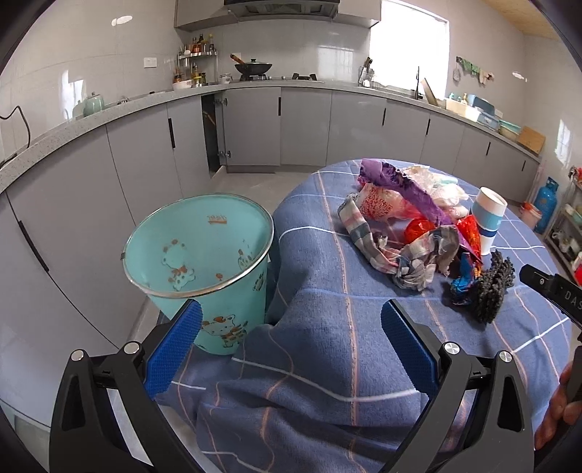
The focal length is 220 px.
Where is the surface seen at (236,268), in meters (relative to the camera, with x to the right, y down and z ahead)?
(-0.113, 0.060, 0.455)

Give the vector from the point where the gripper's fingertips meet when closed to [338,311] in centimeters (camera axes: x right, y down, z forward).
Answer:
(3.9, 2.4, 4.3)

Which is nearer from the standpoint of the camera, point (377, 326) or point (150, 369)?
point (150, 369)

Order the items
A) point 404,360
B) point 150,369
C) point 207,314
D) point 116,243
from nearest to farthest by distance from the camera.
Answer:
point 150,369 < point 404,360 < point 207,314 < point 116,243

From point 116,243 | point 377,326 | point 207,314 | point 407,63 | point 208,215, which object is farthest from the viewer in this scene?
point 407,63

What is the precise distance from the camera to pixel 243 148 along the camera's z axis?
1.704 meters

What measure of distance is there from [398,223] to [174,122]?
1032 mm

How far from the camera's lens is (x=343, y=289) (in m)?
0.191

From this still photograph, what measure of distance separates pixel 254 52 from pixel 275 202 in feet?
5.076

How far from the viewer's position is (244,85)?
1.366 meters

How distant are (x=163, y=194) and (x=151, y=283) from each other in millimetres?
719

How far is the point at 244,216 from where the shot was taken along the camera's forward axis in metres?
0.366

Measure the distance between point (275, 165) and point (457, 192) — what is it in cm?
164.4

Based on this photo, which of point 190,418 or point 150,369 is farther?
point 190,418

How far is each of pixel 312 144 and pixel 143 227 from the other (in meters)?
1.617

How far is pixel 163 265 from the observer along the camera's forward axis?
35.9cm

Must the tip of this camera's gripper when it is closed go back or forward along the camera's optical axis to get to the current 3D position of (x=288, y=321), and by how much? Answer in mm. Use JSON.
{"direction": "forward", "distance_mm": 47}

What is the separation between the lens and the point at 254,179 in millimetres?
1761

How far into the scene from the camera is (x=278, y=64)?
65.19 inches

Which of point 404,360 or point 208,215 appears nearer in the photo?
point 404,360

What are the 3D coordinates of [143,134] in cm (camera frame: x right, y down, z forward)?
(-56.0, -39.9, 64.7)

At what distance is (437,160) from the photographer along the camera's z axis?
65.22 inches

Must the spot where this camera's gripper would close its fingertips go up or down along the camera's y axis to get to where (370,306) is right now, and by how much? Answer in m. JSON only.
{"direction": "down", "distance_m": 0.024}

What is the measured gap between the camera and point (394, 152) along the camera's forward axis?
1.670m

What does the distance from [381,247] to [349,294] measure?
0.082 metres

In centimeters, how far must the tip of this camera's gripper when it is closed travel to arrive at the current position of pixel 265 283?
18.0

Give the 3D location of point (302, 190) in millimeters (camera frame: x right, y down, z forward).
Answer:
(18, -76, 344)
